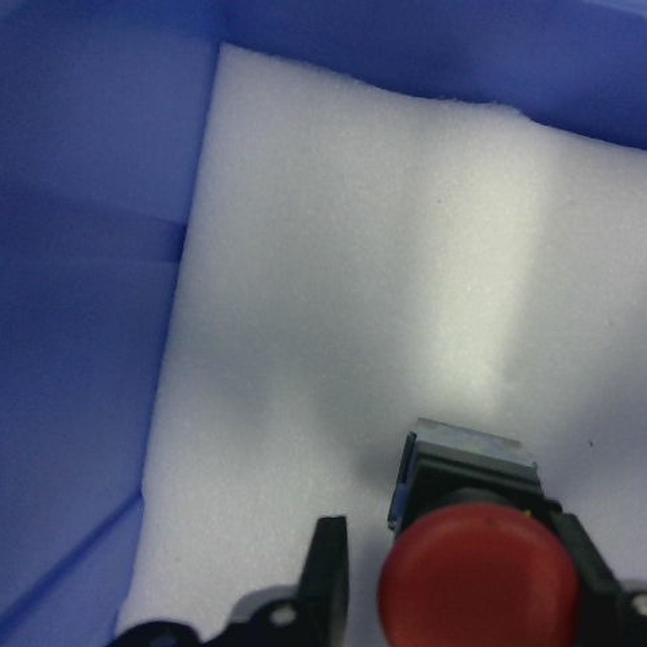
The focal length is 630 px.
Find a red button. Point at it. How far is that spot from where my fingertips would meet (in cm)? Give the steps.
Where the fingertips would meet: pixel (445, 549), depth ≈ 16.0 cm
Red button: pixel (479, 576), depth ≈ 12.9 cm
Forward = object depth − fingertip depth = 12.9 − 16.0 = -3.1 cm
Right of the fingertips ≈ 0.5 cm
Down from the fingertips ≈ -0.6 cm
Straight-line distance = √(forward² + right² + down²) = √((-3.1)² + 0.5² + (-0.6)²) = 3.2 cm
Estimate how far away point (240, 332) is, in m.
0.190
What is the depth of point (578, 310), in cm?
19.3
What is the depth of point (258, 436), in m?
0.193
